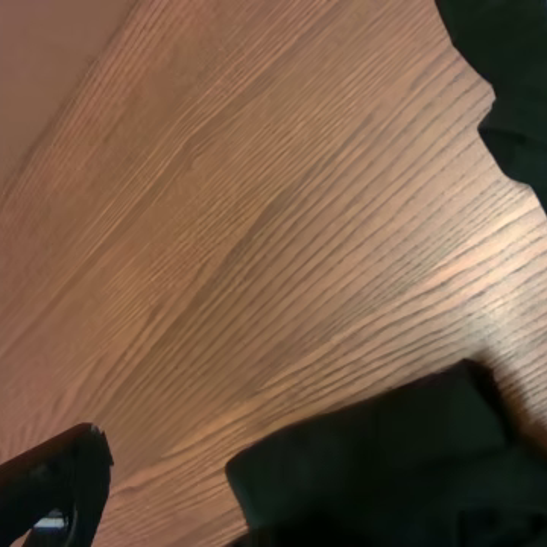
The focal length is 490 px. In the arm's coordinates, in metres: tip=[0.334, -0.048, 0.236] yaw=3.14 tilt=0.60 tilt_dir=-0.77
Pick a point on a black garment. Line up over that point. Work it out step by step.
Black garment: pixel (409, 471)
Spot straight below the gripper: (512, 319)
Offset right in the picture ≈ -0.064 m
Offset up in the picture ≈ -0.106 m
Picture right, in the arm's axes = (cos(yaw), sin(yaw)) = (cos(3.14), sin(3.14)) = (-1.000, 0.002)
Picture up, in the arm's axes = (-sin(yaw), cos(yaw)) = (-0.002, -1.000)
Move = offset right · picture right + offset up · picture up = -0.064 · (-1.000, 0.002) + (-0.106) · (-0.002, -1.000) = (0.064, 0.106) m
Target = tip + move = (0.334, -0.048) + (0.064, 0.106) = (0.398, 0.058) m
Distance to move = √(0.064² + 0.106²) = 0.124 m
Lined up to begin with (within 0.02 m)? 0.124 ≥ 0.02, so no
